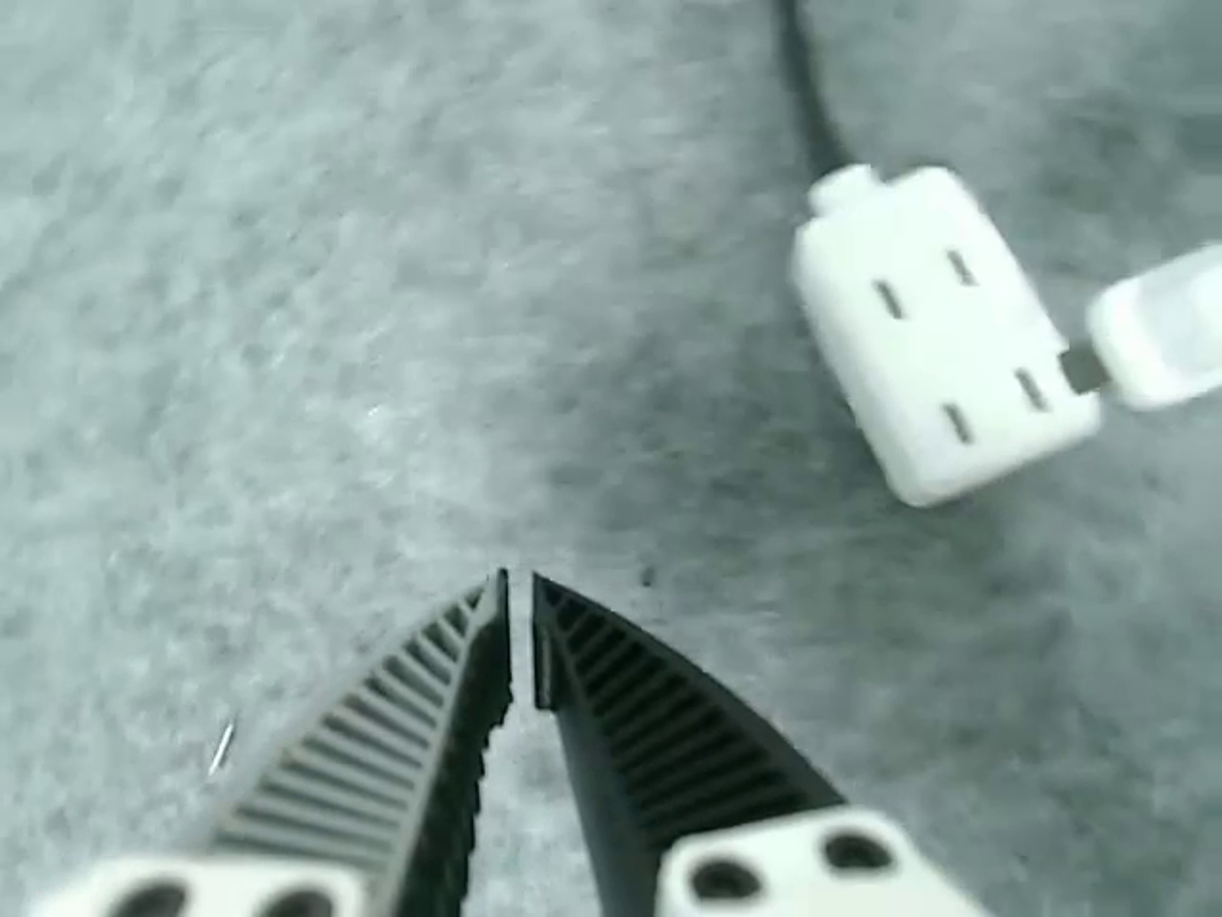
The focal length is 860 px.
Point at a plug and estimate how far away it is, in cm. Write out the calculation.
Location: (1165, 335)
Opposite edges: (1147, 269), (1198, 395)
Size in pixels = sqrt((1198 - 1147)^2 + (395 - 269)^2) = 136 px
True size: about 2.0 cm
Distance = focal length * true size / size in pixels = 860 * 2.0 / 136 = 12.6 cm
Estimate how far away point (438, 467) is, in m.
0.165
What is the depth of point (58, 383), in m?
0.177
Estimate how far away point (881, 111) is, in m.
0.154
